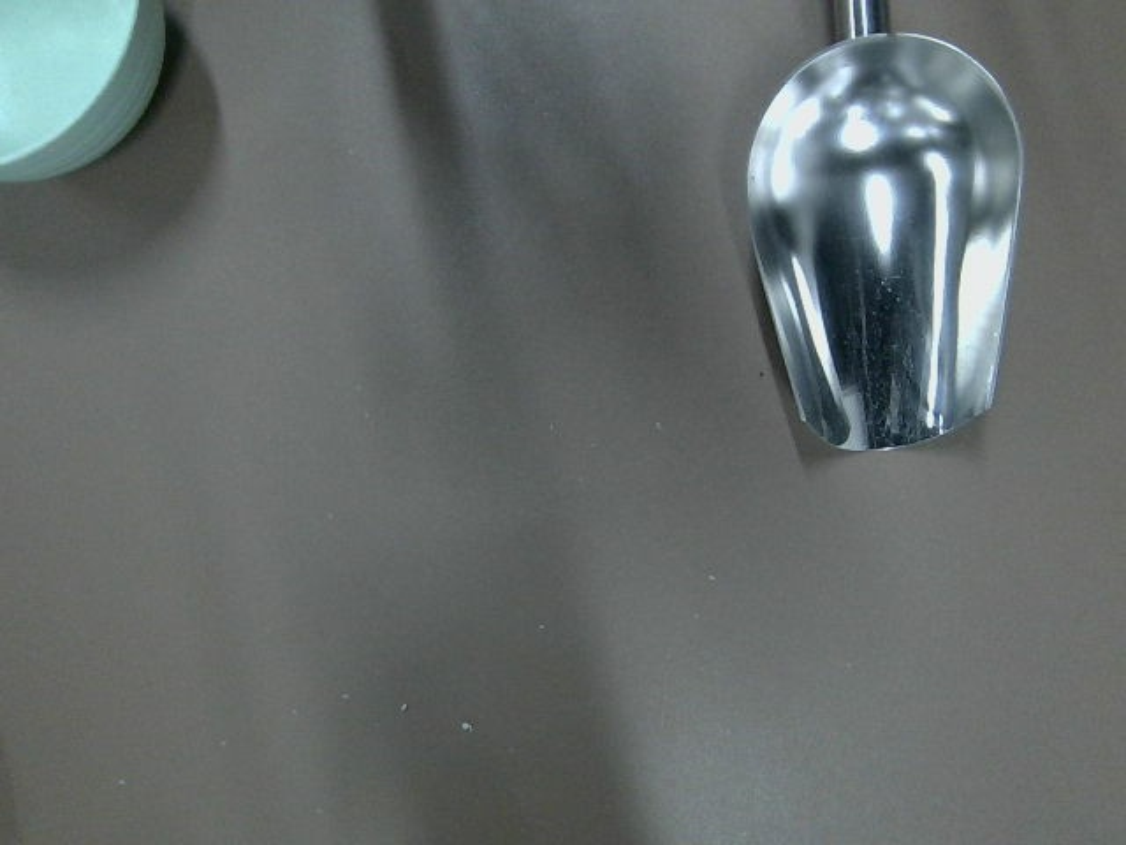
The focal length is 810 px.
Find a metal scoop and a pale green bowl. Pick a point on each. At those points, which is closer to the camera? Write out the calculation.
Metal scoop: pixel (889, 159), depth ≈ 29.0 cm
Pale green bowl: pixel (80, 60), depth ≈ 35.5 cm
Compare the depths: 29.0 < 35.5
Closer to the camera: metal scoop
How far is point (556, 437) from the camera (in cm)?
32.9
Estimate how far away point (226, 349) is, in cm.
34.5
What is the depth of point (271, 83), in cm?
35.3
